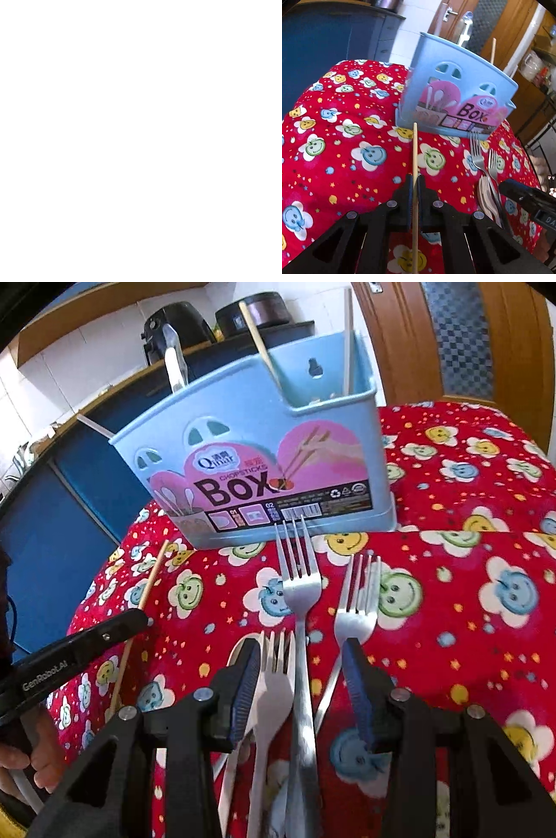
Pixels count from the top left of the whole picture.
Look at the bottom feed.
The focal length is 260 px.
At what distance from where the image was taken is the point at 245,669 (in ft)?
0.313

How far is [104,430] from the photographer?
0.156 m

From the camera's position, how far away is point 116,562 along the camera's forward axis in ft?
1.054

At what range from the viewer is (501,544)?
0.371 ft

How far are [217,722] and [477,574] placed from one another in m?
0.144

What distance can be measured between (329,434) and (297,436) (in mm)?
18

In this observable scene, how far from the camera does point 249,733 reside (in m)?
0.115

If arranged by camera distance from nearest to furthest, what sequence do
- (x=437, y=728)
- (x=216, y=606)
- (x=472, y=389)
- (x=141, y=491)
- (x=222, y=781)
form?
(x=437, y=728)
(x=222, y=781)
(x=216, y=606)
(x=141, y=491)
(x=472, y=389)

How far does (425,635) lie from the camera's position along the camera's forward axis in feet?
0.375

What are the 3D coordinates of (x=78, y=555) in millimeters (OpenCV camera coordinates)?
(-479, -22, 495)

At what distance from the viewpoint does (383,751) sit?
5.9 centimetres

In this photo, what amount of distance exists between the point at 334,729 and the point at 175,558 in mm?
202

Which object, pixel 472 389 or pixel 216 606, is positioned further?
pixel 472 389

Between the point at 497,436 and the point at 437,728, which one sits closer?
the point at 437,728

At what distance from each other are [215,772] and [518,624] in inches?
7.17

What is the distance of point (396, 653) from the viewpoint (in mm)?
116

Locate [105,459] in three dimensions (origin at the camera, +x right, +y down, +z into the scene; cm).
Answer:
(-41.6, -24.6, 49.7)

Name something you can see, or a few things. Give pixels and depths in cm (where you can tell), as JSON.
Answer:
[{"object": "white spoon", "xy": [234, 651]}, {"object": "white plastic fork", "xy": [276, 676], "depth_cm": 13.2}, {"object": "spoon handle", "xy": [175, 363]}, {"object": "steel fork", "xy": [298, 589], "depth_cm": 16.3}, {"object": "wooden door", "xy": [409, 337]}, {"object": "box", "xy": [257, 453], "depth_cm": 14.1}]
